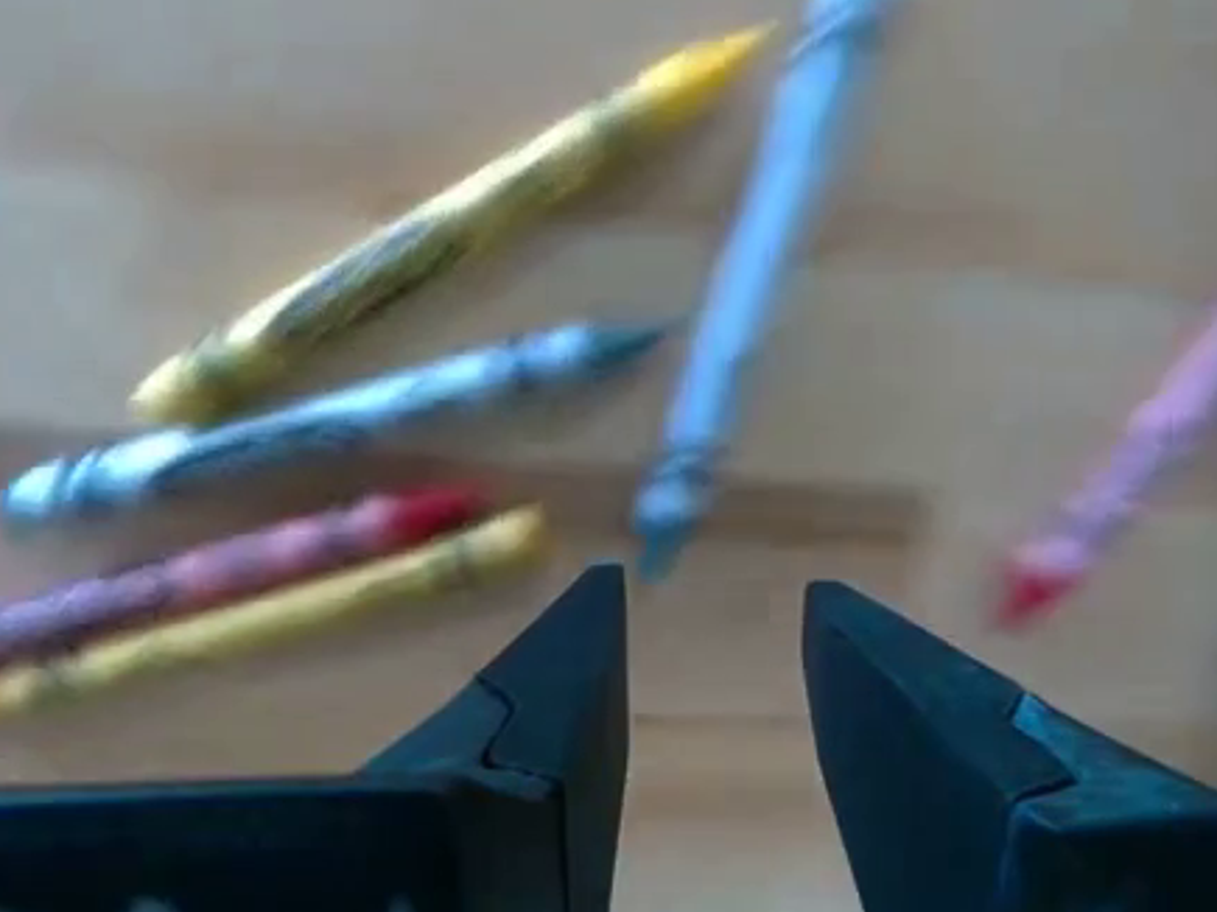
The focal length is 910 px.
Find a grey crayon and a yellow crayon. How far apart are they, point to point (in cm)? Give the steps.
Grey crayon: at (135, 471), depth ≈ 12.6 cm
Yellow crayon: at (202, 384), depth ≈ 12.5 cm
Gap in the image plane ≈ 1.6 cm
Depth gap = 12.6 − 12.5 = 0.1 cm
Straight-line distance = √(gap in the image plane² + depth gap²) = √(1.6² + 0.1²) = 1.6 cm
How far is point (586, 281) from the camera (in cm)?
13.0
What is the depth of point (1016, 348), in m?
0.14
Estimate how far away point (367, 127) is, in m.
0.12
